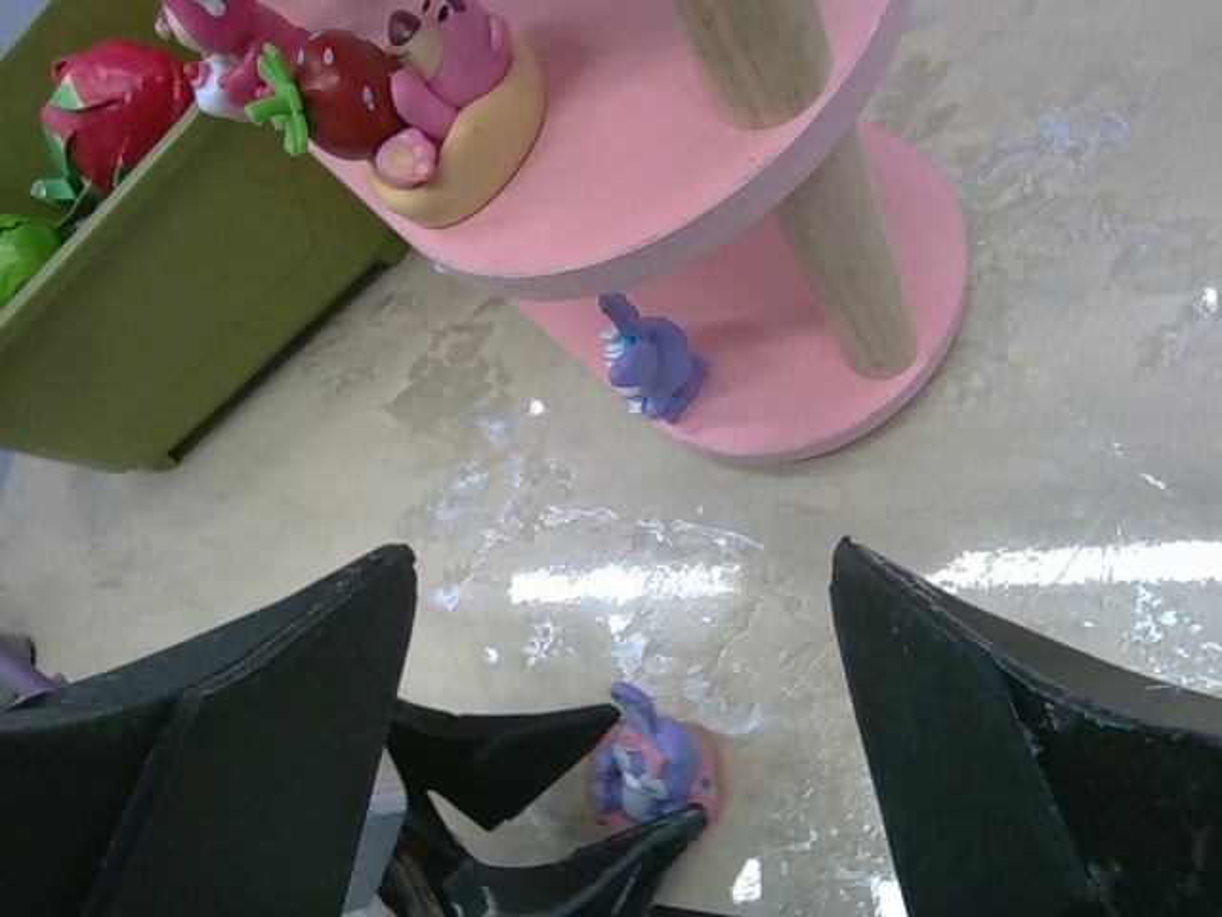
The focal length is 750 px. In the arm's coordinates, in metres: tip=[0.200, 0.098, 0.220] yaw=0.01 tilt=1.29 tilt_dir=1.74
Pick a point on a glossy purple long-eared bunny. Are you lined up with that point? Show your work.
Glossy purple long-eared bunny: pixel (659, 363)
Where the gripper would land if it went straight down: (848, 668)
Offset right in the picture: about -0.045 m
Offset up in the picture: about 0.114 m
Picture right, in the arm's axes = (cos(yaw), sin(yaw)) = (cos(0.01), sin(0.01)) = (1.000, 0.010)
Picture up, in the arm's axes = (-sin(yaw), cos(yaw)) = (-0.010, 1.000)
Move = offset right * picture right + offset up * picture up = -0.045 * (1.000, 0.010) + 0.114 * (-0.010, 1.000) = (-0.046, 0.114) m
Goal = tip + move = (0.200, 0.098) + (-0.046, 0.114) = (0.154, 0.212) m
Length of the move = sqrt((-0.046)^2 + 0.114^2) = 0.123 m
Lined up (within 0.02 m)? 0.123 >= 0.02, so no
